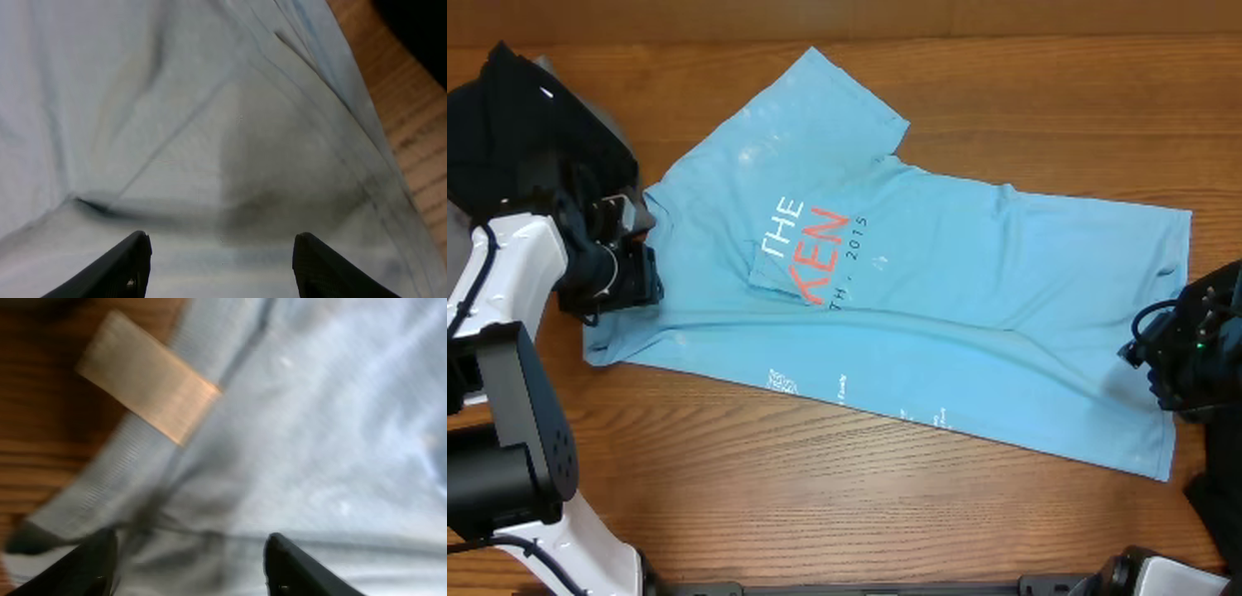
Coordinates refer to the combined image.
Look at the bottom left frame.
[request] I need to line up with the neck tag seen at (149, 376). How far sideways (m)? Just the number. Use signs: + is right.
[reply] -0.016
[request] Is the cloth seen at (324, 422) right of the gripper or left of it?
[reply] right
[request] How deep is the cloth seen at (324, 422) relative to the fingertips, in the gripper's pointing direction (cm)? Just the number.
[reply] 4.6
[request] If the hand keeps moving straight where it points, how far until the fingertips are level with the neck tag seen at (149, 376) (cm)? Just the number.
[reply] 3.5
